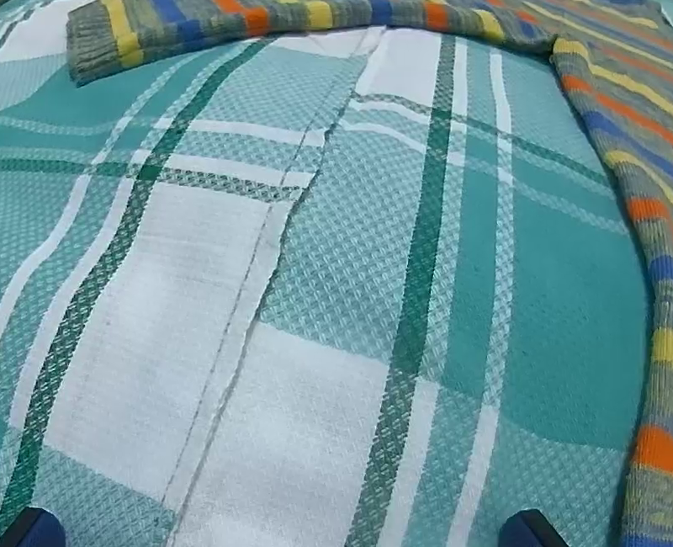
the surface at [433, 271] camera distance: 12.2 cm
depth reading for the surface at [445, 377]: 10.4 cm
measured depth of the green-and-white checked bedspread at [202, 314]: 10.8 cm
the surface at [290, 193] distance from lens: 13.4 cm
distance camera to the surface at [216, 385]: 9.7 cm
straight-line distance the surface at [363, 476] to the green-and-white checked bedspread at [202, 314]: 4.8 cm
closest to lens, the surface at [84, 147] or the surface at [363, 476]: the surface at [363, 476]
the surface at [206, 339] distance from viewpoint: 10.4 cm
